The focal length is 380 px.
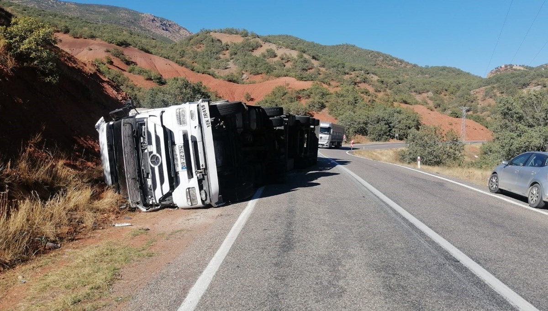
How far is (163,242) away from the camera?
6516 millimetres

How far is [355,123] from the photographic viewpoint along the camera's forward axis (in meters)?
65.5

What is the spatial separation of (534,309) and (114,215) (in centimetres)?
765

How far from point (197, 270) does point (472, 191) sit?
1004cm

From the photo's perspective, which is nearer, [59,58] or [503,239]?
[503,239]

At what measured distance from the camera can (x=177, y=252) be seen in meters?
5.89

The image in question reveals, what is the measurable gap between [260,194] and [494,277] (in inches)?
266

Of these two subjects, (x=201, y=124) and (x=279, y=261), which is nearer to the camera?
(x=279, y=261)

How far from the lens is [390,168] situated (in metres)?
19.2

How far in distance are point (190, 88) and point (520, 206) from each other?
36.6 meters

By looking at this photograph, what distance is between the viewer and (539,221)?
7.99 metres

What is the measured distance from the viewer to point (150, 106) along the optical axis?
2644 centimetres

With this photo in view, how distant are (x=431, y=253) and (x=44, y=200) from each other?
7.48 m

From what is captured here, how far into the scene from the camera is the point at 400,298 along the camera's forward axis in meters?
4.14

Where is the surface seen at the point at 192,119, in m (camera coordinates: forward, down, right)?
(8.38, -0.78, -1.76)

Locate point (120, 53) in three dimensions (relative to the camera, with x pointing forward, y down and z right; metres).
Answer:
(61.78, -16.38, -24.59)

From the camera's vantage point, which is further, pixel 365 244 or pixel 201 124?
pixel 201 124

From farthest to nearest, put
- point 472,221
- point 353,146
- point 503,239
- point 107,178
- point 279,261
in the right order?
point 353,146
point 107,178
point 472,221
point 503,239
point 279,261

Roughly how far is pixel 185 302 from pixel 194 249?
6.30 ft

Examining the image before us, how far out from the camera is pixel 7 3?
144ft

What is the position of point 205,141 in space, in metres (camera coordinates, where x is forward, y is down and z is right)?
(8.45, -0.31, -1.51)

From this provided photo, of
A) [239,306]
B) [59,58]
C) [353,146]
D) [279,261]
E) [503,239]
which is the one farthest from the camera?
[353,146]

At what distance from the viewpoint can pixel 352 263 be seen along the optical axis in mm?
5184
